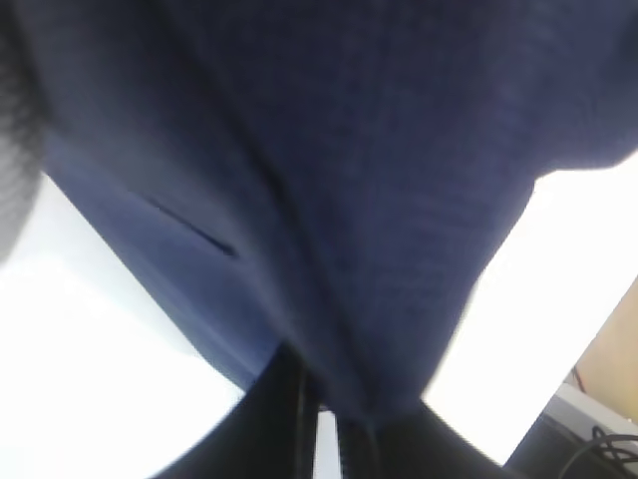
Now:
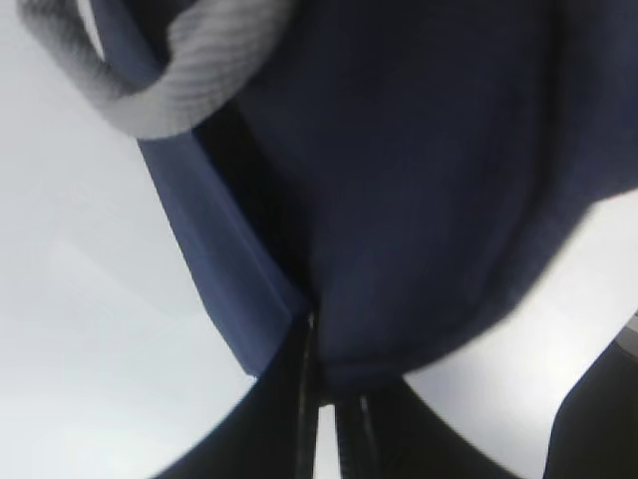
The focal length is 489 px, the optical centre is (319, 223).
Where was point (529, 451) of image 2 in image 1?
out of view
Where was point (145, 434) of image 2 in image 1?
out of view
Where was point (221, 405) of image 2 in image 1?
out of view
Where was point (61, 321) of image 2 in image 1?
out of view
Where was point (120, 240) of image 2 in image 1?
out of view
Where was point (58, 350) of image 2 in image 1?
out of view
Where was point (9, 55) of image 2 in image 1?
out of view
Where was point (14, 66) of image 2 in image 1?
out of view
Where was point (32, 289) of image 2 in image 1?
out of view
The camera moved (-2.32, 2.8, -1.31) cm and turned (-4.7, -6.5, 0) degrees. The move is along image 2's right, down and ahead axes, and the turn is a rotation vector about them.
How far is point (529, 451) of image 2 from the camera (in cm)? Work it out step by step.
Match in image 1: out of view, so can't triangulate
Estimated depth ≈ 28.4 cm
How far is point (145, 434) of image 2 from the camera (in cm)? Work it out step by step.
Match in image 1: out of view, so can't triangulate
Estimated depth ≈ 26.2 cm
